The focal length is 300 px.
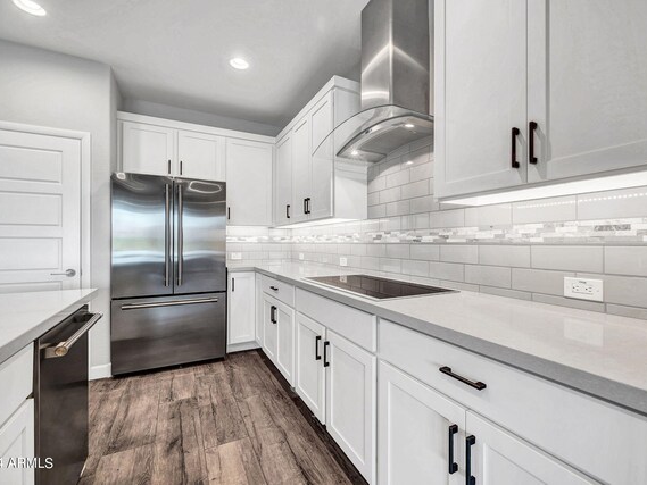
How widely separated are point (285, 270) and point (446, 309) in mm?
1723

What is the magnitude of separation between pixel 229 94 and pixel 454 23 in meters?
2.51

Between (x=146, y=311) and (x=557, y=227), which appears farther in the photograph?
(x=146, y=311)

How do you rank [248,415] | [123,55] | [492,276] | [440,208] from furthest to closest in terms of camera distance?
[123,55], [248,415], [440,208], [492,276]

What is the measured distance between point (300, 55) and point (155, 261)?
84.6 inches

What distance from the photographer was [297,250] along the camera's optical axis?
3755 millimetres

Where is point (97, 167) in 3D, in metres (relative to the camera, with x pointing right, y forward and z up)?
(-1.95, 2.69, 0.65)

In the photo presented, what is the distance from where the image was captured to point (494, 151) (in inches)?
42.4

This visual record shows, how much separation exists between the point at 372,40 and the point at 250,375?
8.88 feet

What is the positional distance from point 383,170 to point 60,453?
7.27 feet

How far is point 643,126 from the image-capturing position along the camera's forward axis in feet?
2.36

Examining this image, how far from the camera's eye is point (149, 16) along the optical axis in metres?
2.12

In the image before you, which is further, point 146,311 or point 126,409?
point 146,311

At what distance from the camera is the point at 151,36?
2324 mm

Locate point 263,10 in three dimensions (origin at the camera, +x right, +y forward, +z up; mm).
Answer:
(-392, 2005, 1532)

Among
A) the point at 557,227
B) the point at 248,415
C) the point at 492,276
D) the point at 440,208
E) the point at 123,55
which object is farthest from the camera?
the point at 123,55

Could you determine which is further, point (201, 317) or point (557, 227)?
point (201, 317)

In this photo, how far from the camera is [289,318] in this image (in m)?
2.20

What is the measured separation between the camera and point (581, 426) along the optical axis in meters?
0.59

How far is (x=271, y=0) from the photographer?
1.92 meters

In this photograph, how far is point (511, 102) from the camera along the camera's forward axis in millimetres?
1018

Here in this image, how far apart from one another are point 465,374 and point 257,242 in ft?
10.6

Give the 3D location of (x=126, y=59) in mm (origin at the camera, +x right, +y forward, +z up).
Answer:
(-1666, 2631, 1557)
